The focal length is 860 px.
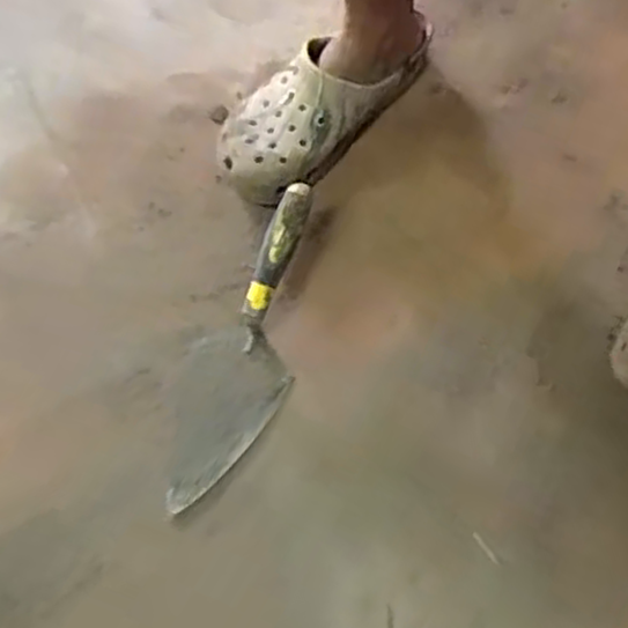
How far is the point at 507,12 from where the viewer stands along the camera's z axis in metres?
1.022

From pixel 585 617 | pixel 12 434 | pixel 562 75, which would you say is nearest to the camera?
pixel 585 617

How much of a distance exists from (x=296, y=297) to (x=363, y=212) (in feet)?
0.381

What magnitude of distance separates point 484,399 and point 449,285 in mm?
119

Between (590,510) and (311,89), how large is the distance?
1.709 ft

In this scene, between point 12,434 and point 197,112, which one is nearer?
point 12,434

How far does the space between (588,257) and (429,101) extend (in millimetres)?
255

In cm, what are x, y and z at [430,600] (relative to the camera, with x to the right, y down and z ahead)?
(10.9, 26.7, 79.7)

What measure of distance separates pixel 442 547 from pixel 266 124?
0.484 m

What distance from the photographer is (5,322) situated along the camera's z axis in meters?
0.924

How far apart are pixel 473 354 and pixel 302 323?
17.7 centimetres

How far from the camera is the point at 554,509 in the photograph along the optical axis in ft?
2.717

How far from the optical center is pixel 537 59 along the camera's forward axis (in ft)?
3.257

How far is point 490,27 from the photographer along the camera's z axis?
101.2 centimetres

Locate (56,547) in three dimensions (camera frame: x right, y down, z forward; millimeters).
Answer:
(-244, 221, 816)

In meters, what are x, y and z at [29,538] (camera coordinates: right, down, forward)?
(-0.270, 0.213, 0.817)

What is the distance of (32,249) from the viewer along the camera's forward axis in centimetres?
95.8

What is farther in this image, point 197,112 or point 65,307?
point 197,112

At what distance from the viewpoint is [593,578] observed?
805 millimetres

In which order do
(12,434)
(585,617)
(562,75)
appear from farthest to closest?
(562,75), (12,434), (585,617)

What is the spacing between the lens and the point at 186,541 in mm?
821

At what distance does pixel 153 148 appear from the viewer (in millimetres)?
1007
